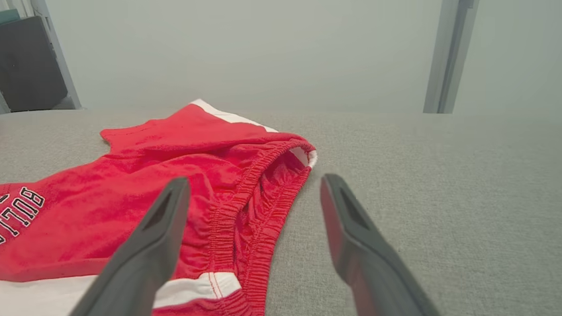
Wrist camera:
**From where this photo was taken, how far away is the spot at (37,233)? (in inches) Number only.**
10.5

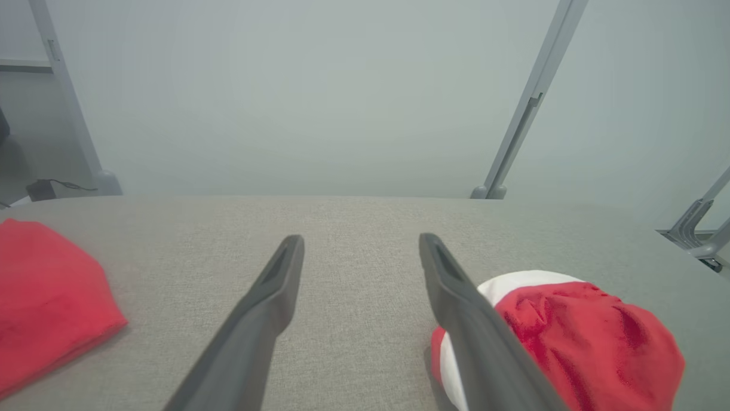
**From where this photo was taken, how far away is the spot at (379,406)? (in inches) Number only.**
7.9

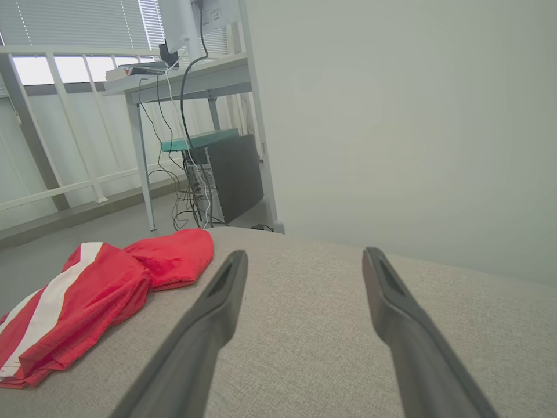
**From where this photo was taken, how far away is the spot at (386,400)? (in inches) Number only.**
8.2

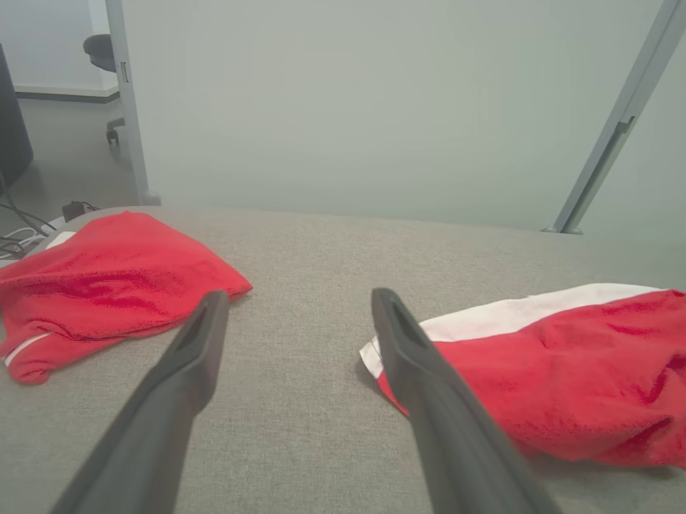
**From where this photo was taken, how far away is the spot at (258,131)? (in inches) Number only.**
29.3

